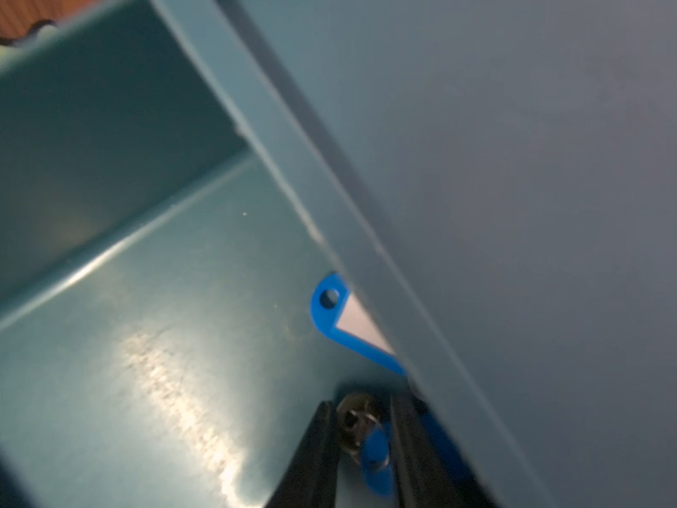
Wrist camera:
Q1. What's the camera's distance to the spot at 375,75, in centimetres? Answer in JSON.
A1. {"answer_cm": 6.3}

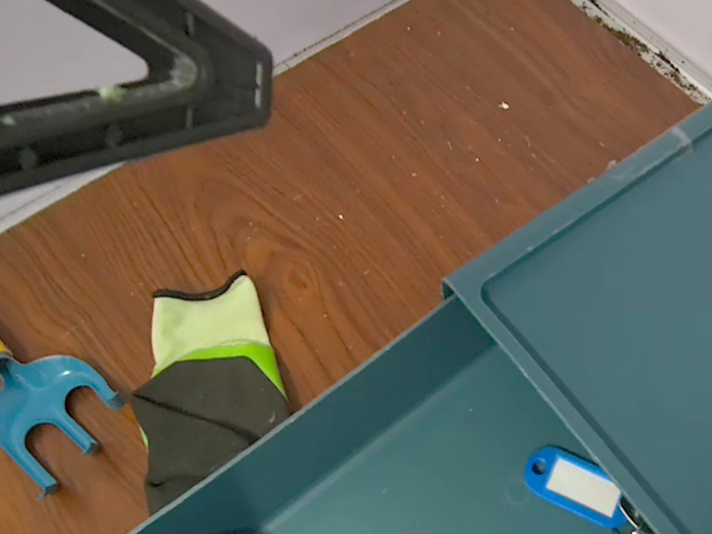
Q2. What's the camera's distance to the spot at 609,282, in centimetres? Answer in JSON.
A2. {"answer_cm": 26.5}

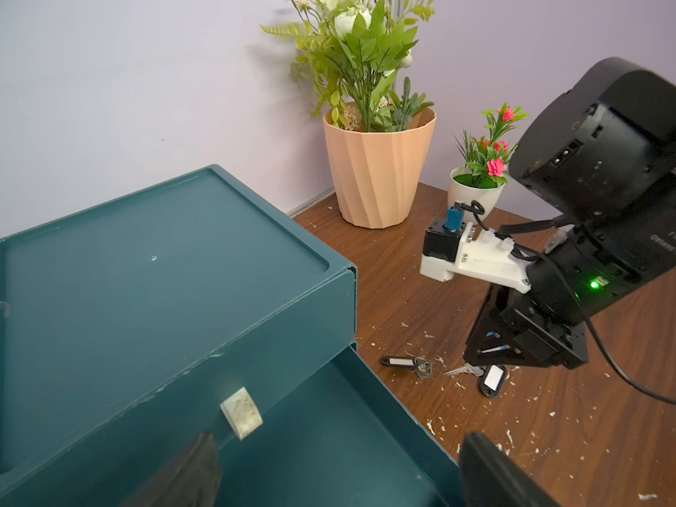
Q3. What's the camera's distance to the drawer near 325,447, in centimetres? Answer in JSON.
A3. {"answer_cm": 23.0}

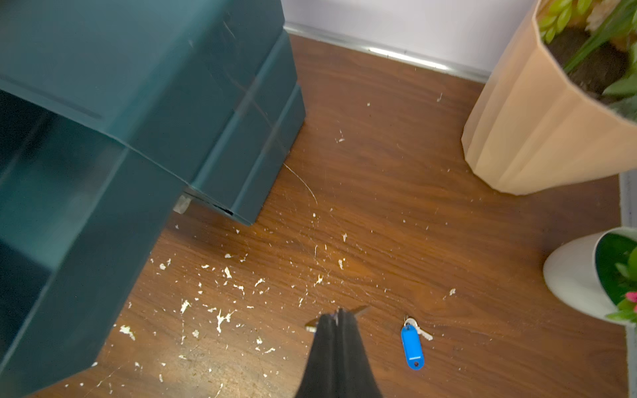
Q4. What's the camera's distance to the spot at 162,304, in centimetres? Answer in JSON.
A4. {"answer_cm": 32.3}

